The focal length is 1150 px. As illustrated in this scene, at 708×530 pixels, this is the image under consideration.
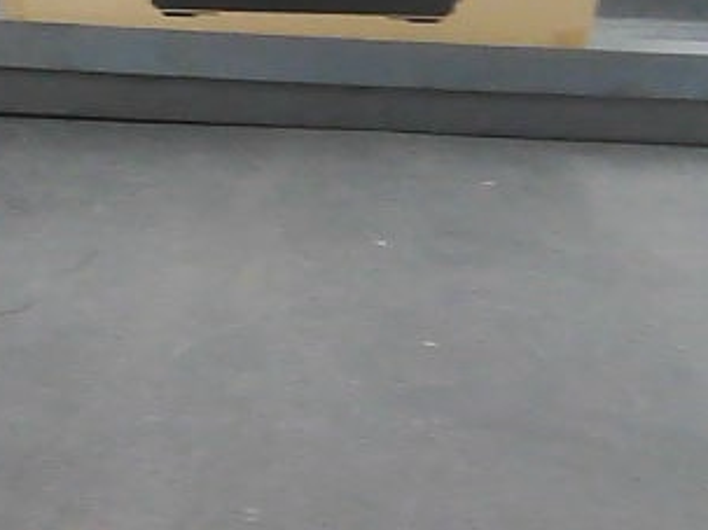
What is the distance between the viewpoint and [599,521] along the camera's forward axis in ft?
1.896

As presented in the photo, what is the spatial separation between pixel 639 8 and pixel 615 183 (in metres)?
0.307

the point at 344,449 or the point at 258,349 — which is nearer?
the point at 344,449

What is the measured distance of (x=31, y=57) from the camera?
87.0cm

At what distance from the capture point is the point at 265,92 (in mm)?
902

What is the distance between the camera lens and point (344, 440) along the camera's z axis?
0.609m

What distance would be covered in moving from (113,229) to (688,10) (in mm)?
626

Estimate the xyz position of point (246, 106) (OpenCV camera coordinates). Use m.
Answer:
(-0.084, -0.125, 0.907)

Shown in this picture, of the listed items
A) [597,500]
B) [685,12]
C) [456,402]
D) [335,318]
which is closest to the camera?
[597,500]

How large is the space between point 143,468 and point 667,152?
532 millimetres

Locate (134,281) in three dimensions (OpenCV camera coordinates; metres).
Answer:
(-0.138, 0.010, 0.721)

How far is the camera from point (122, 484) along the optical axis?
1.857 ft

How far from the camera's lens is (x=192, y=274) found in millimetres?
734

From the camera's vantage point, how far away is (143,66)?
879 mm

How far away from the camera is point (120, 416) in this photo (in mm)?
610

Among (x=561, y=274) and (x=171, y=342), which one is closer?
(x=171, y=342)

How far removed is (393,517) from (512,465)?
0.077 m

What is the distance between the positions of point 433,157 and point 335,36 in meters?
0.121

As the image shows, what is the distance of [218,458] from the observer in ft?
1.928

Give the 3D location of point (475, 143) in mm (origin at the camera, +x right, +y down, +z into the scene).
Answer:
(94, -95, 919)

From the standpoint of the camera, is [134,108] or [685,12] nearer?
[134,108]

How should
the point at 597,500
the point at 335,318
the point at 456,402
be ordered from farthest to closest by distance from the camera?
the point at 335,318, the point at 456,402, the point at 597,500

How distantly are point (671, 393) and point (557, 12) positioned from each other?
366mm
